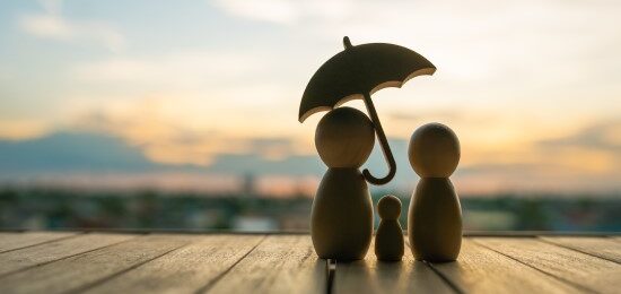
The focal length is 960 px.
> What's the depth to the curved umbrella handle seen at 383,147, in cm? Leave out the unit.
41.6
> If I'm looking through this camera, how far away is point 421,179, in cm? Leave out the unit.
42.4
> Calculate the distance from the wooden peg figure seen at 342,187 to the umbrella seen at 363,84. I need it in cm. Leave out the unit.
4.5
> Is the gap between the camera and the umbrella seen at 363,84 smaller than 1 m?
yes
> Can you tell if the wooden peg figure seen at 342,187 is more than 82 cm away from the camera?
no
